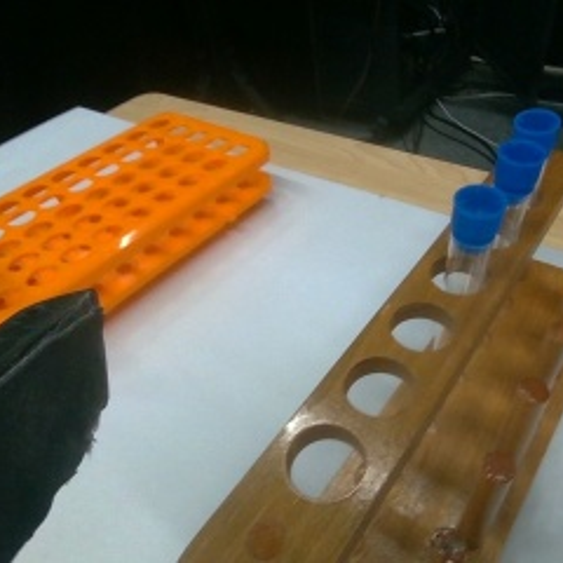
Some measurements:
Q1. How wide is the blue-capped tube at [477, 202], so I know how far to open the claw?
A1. About 0.5 in across.

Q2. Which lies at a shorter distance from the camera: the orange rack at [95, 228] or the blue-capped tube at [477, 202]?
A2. The blue-capped tube.

